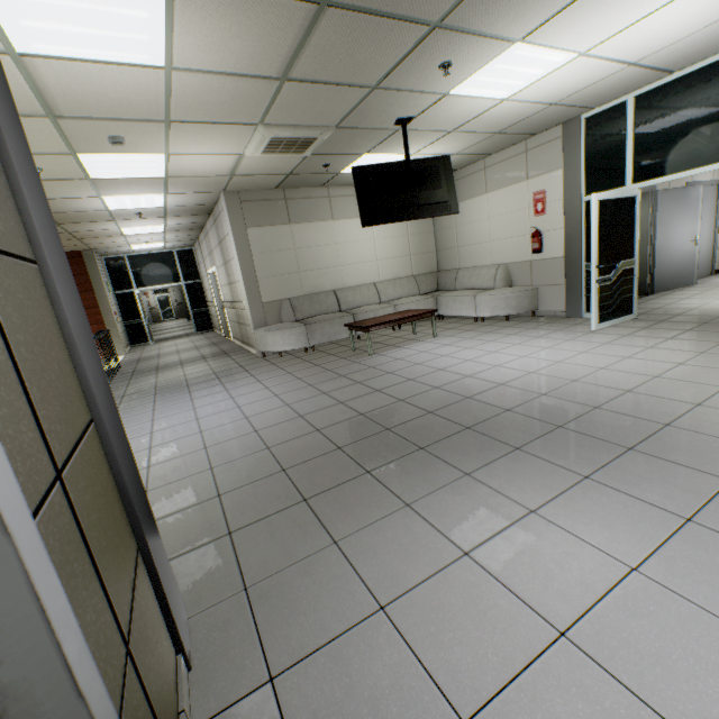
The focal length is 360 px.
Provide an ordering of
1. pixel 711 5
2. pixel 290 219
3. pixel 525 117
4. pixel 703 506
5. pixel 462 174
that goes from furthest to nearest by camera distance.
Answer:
pixel 462 174 → pixel 290 219 → pixel 525 117 → pixel 711 5 → pixel 703 506

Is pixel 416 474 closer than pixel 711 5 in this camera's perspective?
Yes

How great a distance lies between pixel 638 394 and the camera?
3203 millimetres

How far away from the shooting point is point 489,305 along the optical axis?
23.9ft

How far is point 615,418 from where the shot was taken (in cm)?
287

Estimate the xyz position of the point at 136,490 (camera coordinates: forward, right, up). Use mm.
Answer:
(1365, -847, -497)

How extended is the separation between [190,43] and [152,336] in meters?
12.6

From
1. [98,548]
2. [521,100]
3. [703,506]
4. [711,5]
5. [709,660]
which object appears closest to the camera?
[98,548]

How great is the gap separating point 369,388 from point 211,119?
353 centimetres

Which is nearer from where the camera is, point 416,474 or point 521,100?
point 416,474

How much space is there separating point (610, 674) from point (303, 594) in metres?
1.22

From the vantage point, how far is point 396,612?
1554 mm

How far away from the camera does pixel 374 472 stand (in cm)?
265

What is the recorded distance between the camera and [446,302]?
8.25 meters

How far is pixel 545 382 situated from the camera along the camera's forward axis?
12.5ft

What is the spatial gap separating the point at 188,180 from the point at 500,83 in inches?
188

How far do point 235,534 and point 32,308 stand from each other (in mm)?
1776

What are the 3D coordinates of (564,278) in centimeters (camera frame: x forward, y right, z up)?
(665, 379, 151)

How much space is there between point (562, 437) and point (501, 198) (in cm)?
626

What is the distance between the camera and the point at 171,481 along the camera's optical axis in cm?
299

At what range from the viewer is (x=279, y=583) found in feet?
5.91

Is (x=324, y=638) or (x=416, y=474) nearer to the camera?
(x=324, y=638)

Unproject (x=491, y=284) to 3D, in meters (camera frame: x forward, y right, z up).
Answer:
(7.78, 2.86, 1.62)
